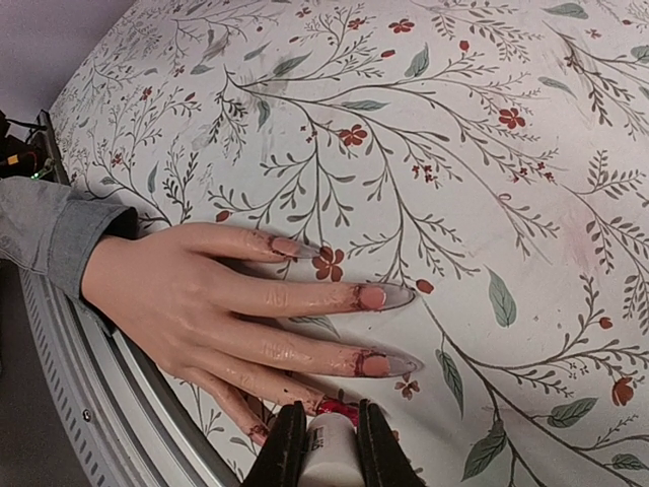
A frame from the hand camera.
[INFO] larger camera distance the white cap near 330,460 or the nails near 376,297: The nails
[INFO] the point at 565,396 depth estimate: 11 cm
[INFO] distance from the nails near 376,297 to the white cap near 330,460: 8 cm
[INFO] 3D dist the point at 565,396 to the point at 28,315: 46 cm
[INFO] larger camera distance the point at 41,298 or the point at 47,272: The point at 41,298
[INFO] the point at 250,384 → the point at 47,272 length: 19 cm
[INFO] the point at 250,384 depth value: 15 cm
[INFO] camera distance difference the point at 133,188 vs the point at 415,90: 7 cm
